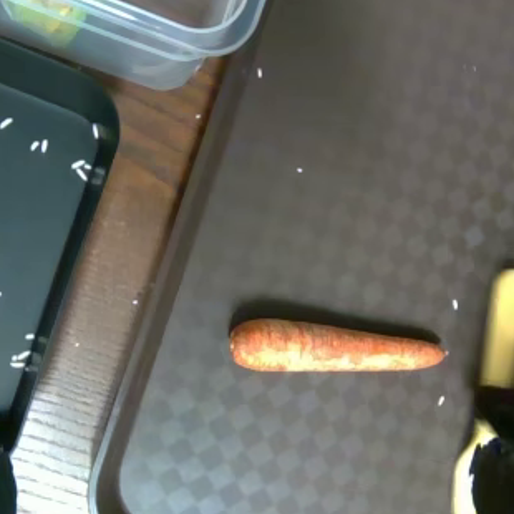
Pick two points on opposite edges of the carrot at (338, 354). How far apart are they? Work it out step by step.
Actual size ≈ 2.3 cm
Endpoints: (338, 329), (338, 370)
Size in the image = 370 - 329 = 41 px
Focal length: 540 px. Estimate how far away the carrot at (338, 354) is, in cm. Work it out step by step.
Depth = focal length · actual size / size in the image = 540 · 2.3 / 41 = 30.3 cm
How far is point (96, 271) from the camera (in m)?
0.281
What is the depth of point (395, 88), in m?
0.314
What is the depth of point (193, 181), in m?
0.287
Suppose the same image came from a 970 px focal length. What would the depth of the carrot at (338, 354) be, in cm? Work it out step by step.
Depth = focal length · actual size / size in the image = 970 · 2.3 / 41 = 54.4 cm
